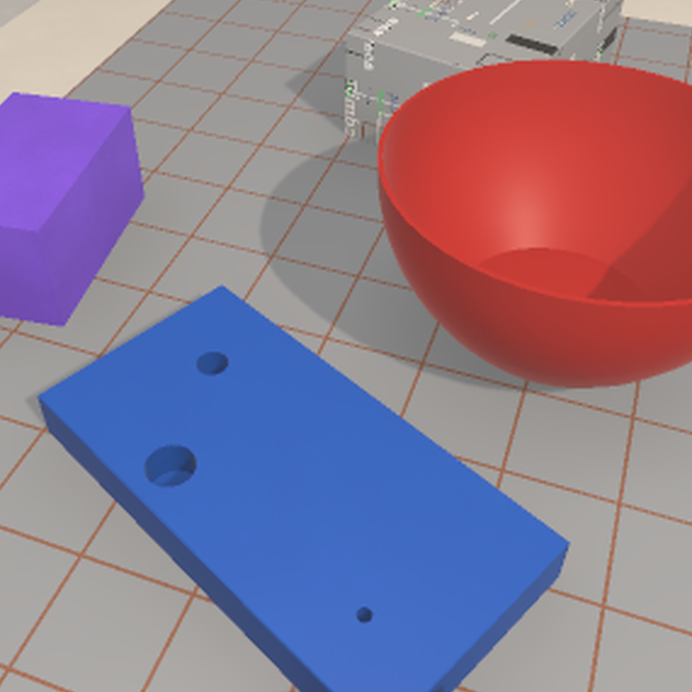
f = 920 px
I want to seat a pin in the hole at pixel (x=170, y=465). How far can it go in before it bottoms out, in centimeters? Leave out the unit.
1.3
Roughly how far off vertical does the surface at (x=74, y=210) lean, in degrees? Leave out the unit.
1
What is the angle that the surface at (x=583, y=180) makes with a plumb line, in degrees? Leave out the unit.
31
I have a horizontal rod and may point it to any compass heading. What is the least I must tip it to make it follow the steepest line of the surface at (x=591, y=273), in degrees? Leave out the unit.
1
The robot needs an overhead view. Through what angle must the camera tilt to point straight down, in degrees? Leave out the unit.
45
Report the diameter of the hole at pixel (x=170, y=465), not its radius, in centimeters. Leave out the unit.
1.6
